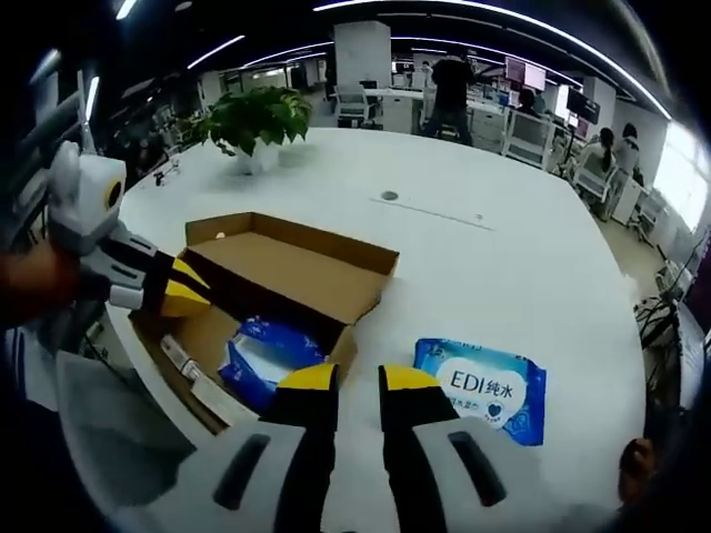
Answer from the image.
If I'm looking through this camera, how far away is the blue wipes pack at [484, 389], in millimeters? 193 millimeters
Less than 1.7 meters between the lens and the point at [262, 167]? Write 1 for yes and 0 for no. 1
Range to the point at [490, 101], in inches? 145.7 inches
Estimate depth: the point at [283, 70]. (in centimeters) 422.7 centimeters
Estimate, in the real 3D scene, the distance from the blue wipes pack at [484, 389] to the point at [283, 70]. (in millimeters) 6725 millimeters
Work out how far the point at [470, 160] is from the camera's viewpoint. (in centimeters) 71.7 centimeters
